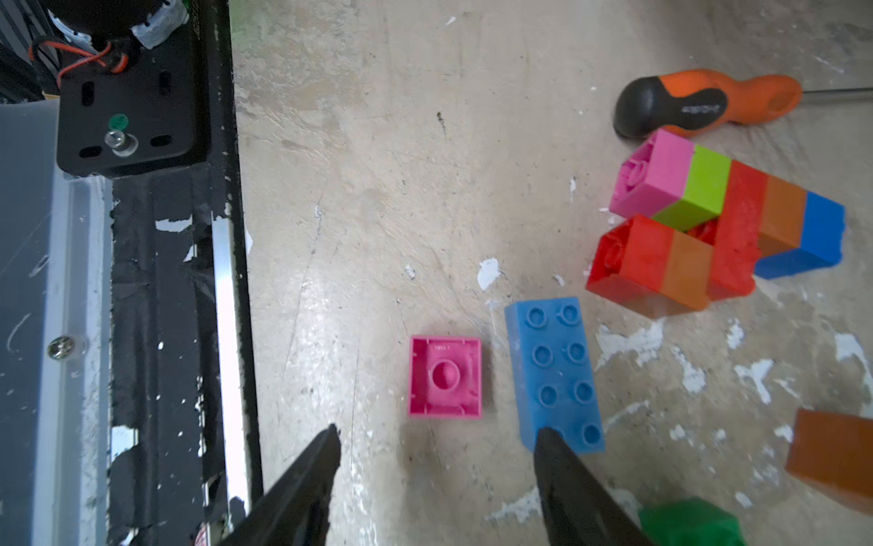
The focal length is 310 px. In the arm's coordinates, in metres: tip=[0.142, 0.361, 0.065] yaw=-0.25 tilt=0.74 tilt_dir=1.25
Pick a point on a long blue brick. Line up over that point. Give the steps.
Long blue brick: pixel (555, 373)
Spot straight below the gripper: (430, 424)
Gap right in the picture ~ 0.056 m
Gap up in the picture ~ 0.019 m
Picture right, in the arm's axes = (cos(yaw), sin(yaw)) = (cos(-0.25), sin(-0.25)) = (0.969, -0.247)
Picture up, in the arm's axes = (-sin(yaw), cos(yaw)) = (0.247, 0.969)
Move = gap right * picture right + gap up * picture up = 0.056 * (0.969, -0.247) + 0.019 * (0.247, 0.969) = (0.059, 0.005) m
New position = tip + move = (0.142, 0.361) + (0.059, 0.005) = (0.201, 0.366) m
Distance to move = sqrt(0.059**2 + 0.005**2) = 0.059 m
Lined up before the move (within 0.02 m)? 0.059 >= 0.02, so no
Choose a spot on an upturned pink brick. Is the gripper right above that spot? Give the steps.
Upturned pink brick: pixel (444, 378)
Spot straight below the gripper: (430, 424)
Gap right in the picture ~ 0.006 m
Gap up in the picture ~ 0.017 m
Picture right, in the arm's axes = (cos(yaw), sin(yaw)) = (cos(-0.25), sin(-0.25)) = (0.969, -0.247)
Picture up, in the arm's axes = (-sin(yaw), cos(yaw)) = (0.247, 0.969)
Move = gap right * picture right + gap up * picture up = 0.006 * (0.969, -0.247) + 0.017 * (0.247, 0.969) = (0.010, 0.015) m
New position = tip + move = (0.142, 0.361) + (0.010, 0.015) = (0.152, 0.376) m
Distance to move = sqrt(0.010**2 + 0.015**2) = 0.018 m
Lined up (within 0.02 m)? 0.018 < 0.02, so yes
